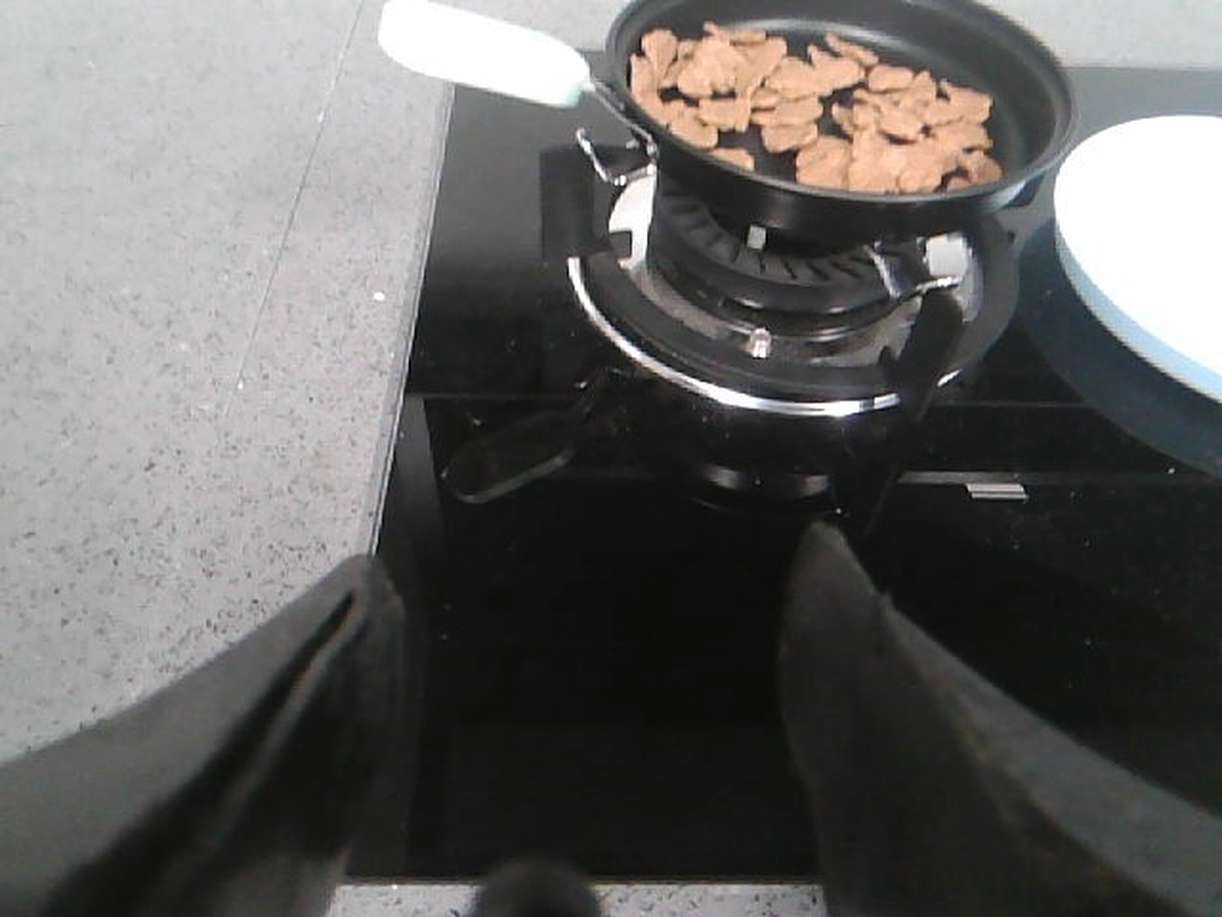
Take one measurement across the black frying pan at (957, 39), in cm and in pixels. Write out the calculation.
True span ≈ 15.0 cm
Edges: (636, 121), (1074, 121)
Span in pixels = 1074 − 636 = 438 px
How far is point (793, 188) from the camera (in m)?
0.282
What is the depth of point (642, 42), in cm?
36.3
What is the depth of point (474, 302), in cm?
37.9
